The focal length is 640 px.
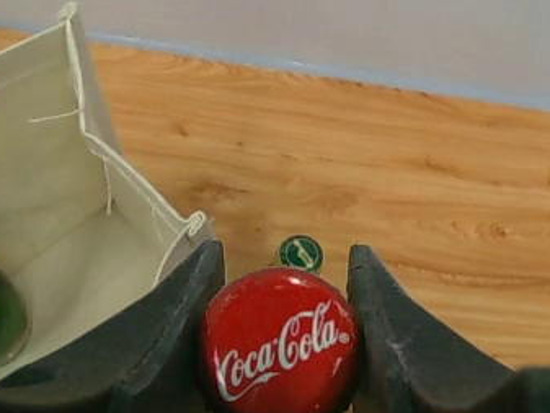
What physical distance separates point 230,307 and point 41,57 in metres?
0.295

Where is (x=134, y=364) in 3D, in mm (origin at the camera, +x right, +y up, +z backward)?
(-17, -19, -79)

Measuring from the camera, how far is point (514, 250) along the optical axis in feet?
1.926

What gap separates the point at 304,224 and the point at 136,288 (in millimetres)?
156

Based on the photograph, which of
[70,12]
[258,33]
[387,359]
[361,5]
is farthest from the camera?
[258,33]

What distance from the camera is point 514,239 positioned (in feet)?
1.944

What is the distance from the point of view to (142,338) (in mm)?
90

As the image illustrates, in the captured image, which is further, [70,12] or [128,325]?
[70,12]

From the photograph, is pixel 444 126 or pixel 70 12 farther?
pixel 444 126

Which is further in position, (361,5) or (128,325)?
(361,5)

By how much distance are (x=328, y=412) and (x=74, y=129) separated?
0.417 meters

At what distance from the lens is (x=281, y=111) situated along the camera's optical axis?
0.628 meters

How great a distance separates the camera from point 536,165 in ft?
2.071

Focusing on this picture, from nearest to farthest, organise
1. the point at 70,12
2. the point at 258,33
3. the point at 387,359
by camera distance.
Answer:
the point at 387,359 < the point at 70,12 < the point at 258,33

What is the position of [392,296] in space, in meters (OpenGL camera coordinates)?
(0.021, -0.016, -0.113)

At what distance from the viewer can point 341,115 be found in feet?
2.077

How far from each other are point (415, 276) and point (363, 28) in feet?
0.783

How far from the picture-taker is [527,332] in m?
0.553

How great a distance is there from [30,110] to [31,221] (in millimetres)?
145

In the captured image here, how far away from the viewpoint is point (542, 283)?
22.61 inches

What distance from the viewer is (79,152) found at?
451mm

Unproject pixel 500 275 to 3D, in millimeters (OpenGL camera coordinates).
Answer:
(207, -63, -574)

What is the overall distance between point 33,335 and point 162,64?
28.4 centimetres
